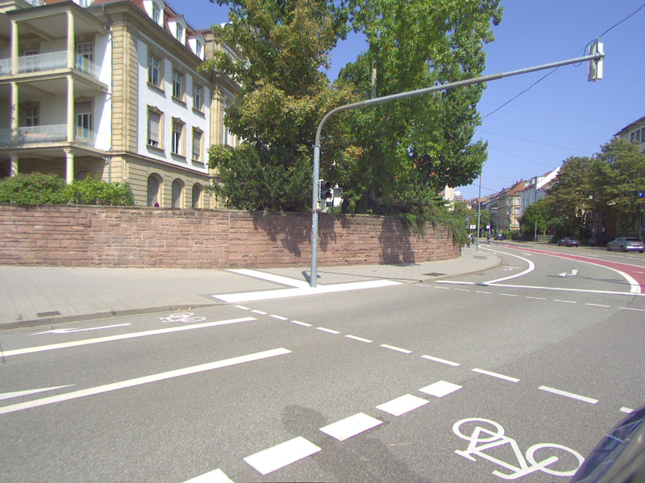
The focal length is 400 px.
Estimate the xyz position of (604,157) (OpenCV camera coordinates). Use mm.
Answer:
(40200, -11502, 59692)

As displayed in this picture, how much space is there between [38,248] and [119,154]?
13432 mm

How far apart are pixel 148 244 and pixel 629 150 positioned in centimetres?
6606

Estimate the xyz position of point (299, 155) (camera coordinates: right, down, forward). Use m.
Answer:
(-0.99, -3.46, 16.73)

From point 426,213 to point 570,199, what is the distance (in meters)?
62.4

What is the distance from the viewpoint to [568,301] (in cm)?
1012

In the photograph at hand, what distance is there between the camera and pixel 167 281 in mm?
11474

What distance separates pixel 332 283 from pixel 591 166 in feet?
259

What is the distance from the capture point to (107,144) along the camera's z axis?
26006mm

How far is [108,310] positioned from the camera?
7396mm

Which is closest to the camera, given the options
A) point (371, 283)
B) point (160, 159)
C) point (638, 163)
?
point (371, 283)

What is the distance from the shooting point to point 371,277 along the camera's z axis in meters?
14.9

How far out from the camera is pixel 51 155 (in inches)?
1040

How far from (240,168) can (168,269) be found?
4.62 meters

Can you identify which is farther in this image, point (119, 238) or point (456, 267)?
point (456, 267)

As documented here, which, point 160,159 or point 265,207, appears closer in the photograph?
point 265,207

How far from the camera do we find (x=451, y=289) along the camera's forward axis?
12.2m

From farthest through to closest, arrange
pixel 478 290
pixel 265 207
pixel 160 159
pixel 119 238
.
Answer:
1. pixel 160 159
2. pixel 265 207
3. pixel 119 238
4. pixel 478 290

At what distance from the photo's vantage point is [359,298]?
1019 centimetres

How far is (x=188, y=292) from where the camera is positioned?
996 centimetres

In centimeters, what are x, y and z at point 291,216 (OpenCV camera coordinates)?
(-133, -102, 1689)

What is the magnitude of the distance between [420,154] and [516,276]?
17334 mm
